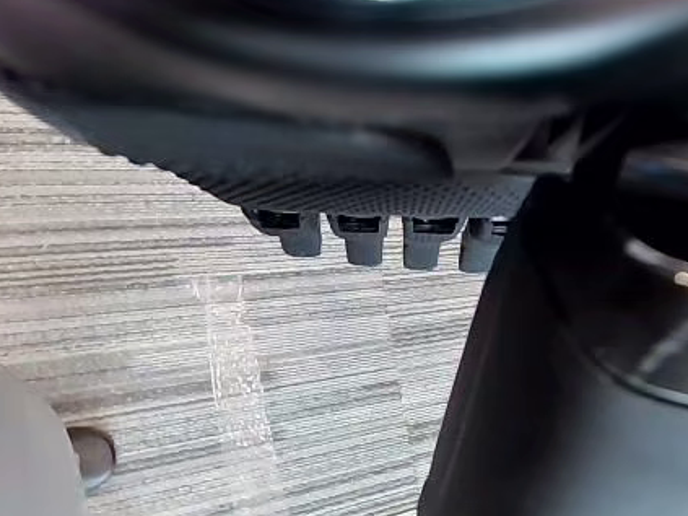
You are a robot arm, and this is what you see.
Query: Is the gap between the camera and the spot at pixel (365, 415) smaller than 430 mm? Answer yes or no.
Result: no
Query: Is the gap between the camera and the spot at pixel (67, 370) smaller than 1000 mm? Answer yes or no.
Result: yes
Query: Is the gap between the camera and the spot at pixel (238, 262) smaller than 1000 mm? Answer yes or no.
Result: yes
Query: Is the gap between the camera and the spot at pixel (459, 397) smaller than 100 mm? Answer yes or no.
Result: yes
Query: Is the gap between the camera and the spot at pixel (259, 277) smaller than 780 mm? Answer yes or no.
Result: yes
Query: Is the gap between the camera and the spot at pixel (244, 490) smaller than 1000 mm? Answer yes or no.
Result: yes
